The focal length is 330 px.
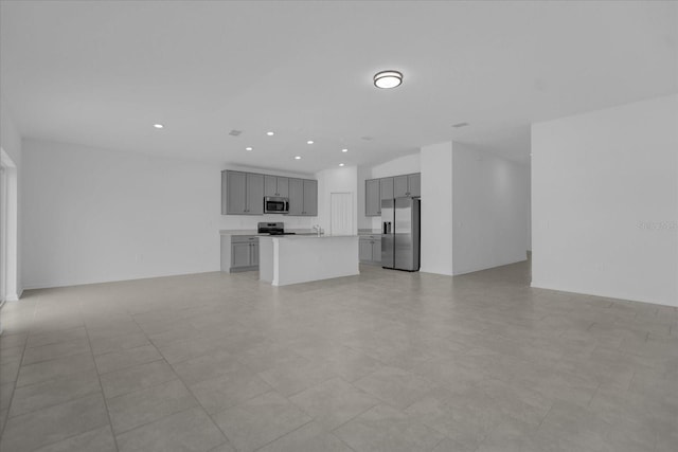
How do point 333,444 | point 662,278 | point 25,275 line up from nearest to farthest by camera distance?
point 333,444 < point 662,278 < point 25,275

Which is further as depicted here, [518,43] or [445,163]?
[445,163]

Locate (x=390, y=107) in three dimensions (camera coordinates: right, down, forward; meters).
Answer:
(0.71, -1.64, 4.59)

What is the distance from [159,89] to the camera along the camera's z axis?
3.83 metres

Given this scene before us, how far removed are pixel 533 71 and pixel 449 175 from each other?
327cm

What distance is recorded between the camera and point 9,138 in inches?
173

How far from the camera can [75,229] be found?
20.6 feet

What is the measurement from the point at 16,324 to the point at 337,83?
4551 mm

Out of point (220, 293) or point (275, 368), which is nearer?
point (275, 368)

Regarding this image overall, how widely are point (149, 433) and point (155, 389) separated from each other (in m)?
0.53

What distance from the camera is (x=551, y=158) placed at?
5324 millimetres

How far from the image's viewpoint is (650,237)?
4.46 metres

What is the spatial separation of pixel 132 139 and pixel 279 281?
3.65 metres

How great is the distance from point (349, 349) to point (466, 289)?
10.6 feet

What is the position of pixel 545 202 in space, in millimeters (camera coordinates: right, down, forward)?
(3367, -381, 5414)

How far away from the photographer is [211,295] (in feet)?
17.0

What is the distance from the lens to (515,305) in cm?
442

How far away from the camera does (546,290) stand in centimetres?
532

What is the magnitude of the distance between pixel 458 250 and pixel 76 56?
6.58m

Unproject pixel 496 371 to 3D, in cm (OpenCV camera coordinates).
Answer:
(118, 109, 248)

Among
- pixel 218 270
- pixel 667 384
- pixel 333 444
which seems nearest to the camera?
pixel 333 444

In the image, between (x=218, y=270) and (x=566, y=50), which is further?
(x=218, y=270)

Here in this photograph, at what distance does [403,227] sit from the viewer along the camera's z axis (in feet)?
25.6
